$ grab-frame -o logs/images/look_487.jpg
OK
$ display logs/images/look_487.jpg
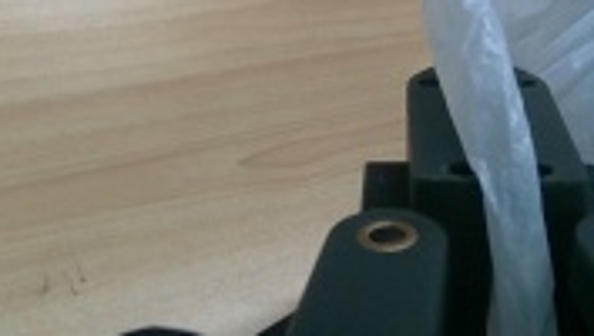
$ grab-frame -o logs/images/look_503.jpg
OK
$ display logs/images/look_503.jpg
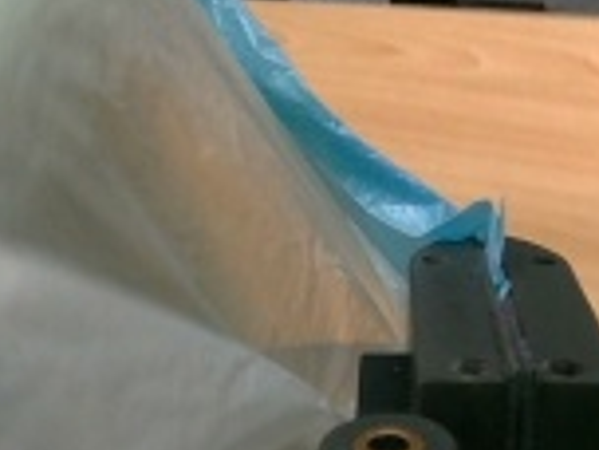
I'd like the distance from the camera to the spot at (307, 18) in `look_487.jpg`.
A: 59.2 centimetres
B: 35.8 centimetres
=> B
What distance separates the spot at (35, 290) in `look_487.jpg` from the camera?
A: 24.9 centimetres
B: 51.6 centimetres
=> A
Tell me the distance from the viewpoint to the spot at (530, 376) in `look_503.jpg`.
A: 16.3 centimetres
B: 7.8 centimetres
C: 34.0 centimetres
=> B
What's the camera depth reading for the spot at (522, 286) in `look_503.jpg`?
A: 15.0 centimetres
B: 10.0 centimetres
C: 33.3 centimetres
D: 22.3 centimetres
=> B
